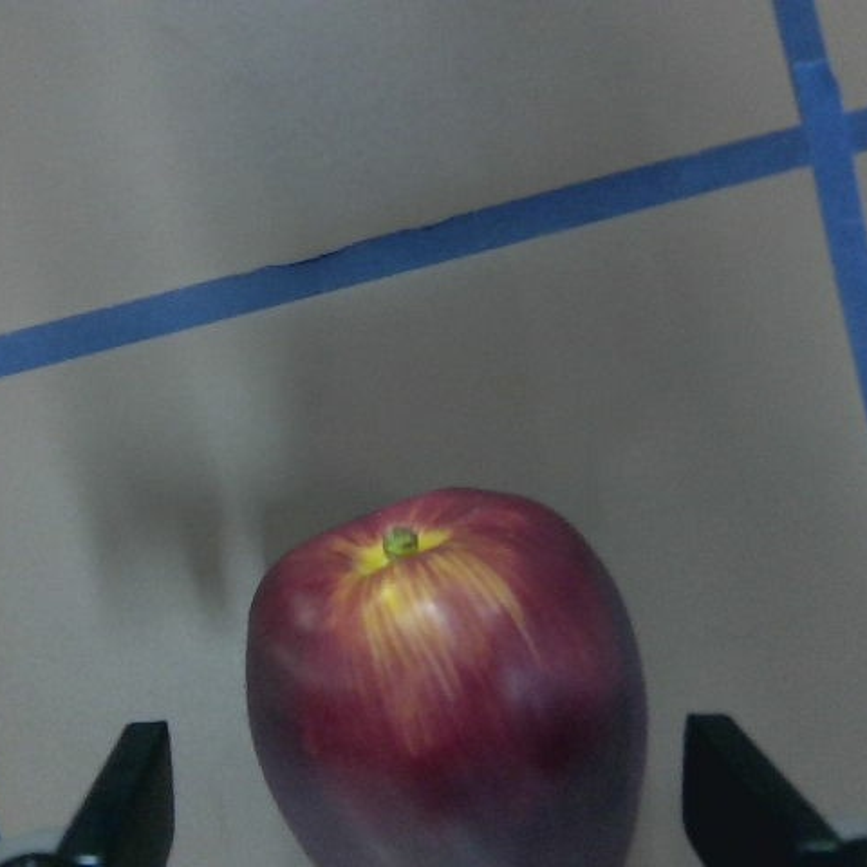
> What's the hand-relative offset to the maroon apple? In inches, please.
Right: 0.2 in; up: 0.4 in; back: 0.0 in.
